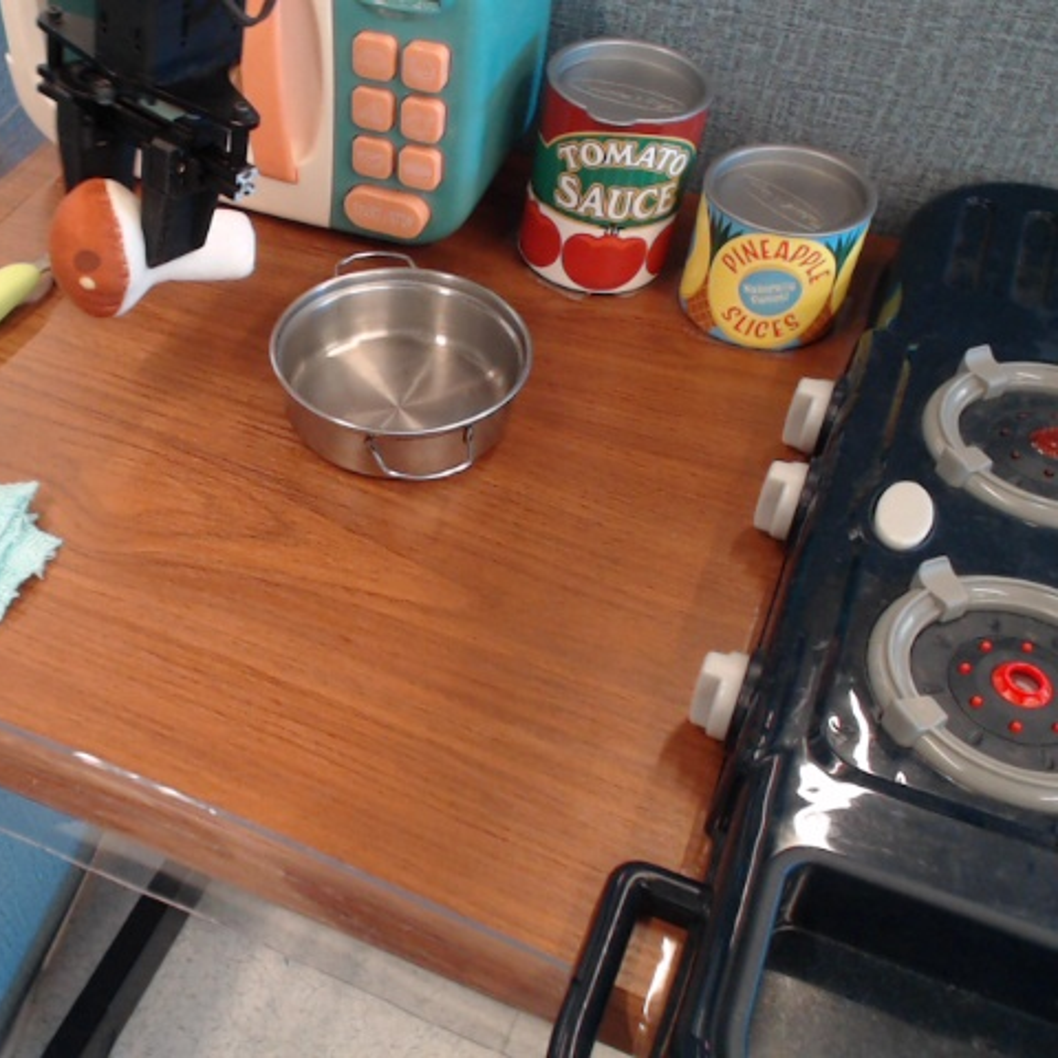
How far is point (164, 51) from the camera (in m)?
0.445
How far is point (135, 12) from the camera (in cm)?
43.7
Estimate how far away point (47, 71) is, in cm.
49.0
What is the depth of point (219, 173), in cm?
45.4
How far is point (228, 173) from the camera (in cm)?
45.2
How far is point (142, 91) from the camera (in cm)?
45.2
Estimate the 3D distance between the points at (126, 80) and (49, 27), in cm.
4.7
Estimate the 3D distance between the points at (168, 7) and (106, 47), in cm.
3.0
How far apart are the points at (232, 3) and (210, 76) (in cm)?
2.5
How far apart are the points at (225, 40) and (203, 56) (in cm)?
1.1
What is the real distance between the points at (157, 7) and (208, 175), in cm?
5.6
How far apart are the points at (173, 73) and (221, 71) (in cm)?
2.0
